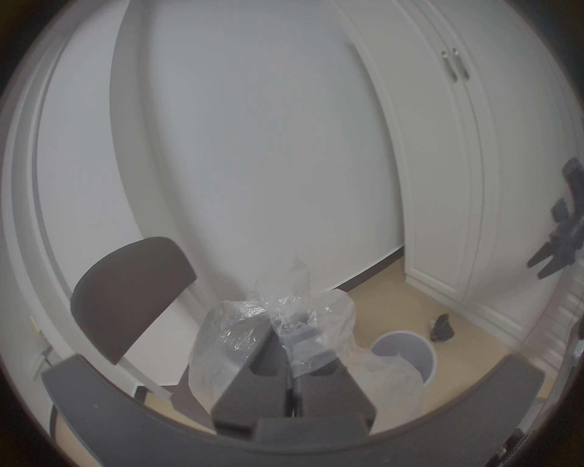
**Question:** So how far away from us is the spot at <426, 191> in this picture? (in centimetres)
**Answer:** Maybe 53.7 centimetres.

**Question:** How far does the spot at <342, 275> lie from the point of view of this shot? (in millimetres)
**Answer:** The spot at <342, 275> sits about 949 millimetres away.

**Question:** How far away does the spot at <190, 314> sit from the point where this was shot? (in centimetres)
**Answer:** Its depth is about 45.4 centimetres.

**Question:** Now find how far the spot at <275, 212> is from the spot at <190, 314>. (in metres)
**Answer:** The distance is about 0.555 metres.

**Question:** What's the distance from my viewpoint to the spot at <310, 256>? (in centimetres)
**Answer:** That's 84.8 centimetres.

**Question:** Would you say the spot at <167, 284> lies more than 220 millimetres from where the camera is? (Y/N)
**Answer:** Y

